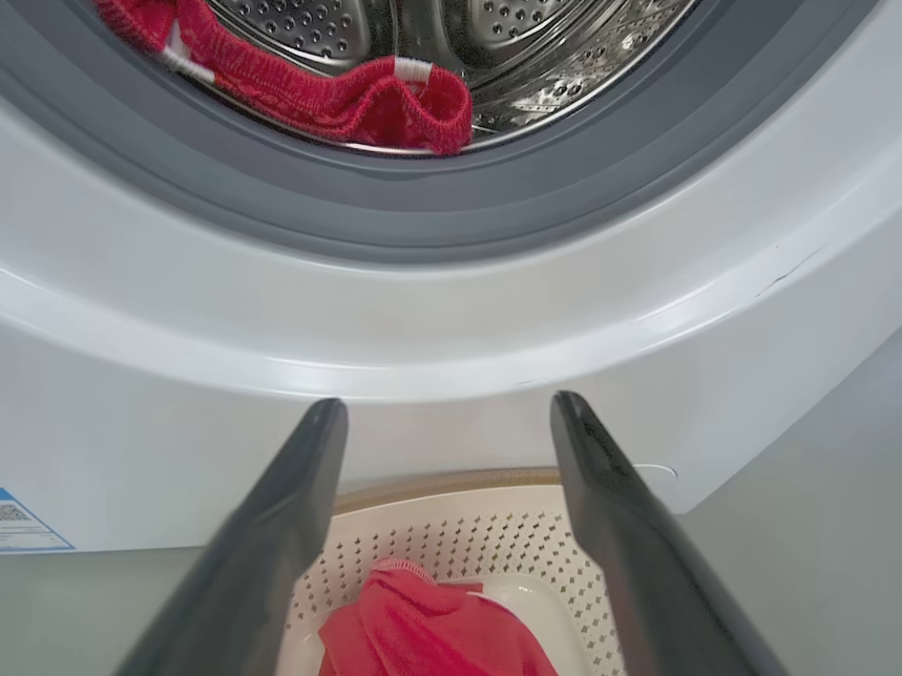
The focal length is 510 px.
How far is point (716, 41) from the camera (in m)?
0.18
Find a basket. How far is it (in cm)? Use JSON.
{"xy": [486, 536], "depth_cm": 36.3}
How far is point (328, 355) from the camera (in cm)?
24.4
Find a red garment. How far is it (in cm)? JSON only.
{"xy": [429, 649], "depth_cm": 27.2}
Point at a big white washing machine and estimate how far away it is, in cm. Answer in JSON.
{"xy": [108, 271], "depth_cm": 18.8}
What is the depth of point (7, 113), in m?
0.14
